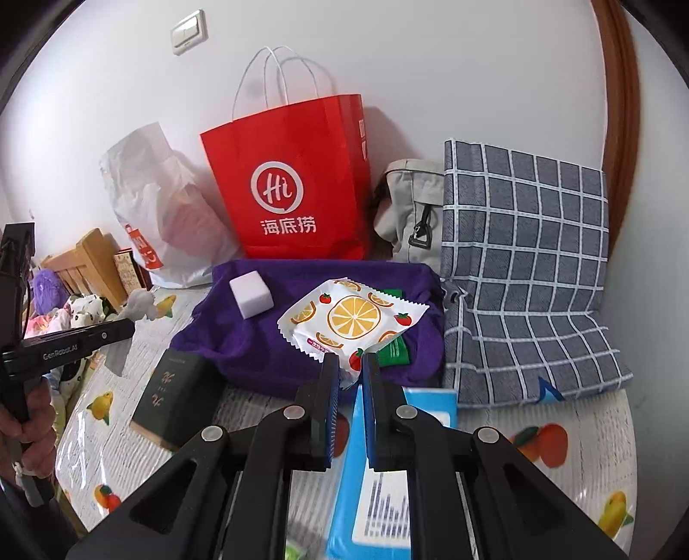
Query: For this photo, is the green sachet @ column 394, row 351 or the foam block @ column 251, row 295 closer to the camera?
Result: The green sachet, it seems.
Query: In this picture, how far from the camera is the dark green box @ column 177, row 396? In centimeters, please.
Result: Somewhere near 22.5 cm.
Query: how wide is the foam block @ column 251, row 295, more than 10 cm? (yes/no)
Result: No.
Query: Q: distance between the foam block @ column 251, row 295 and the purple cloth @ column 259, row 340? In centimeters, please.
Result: That's roughly 6.7 cm.
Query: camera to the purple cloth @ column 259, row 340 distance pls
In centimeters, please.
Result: The depth is 34.0 cm.
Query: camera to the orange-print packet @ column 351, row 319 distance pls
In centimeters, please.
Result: That's 13.3 cm.
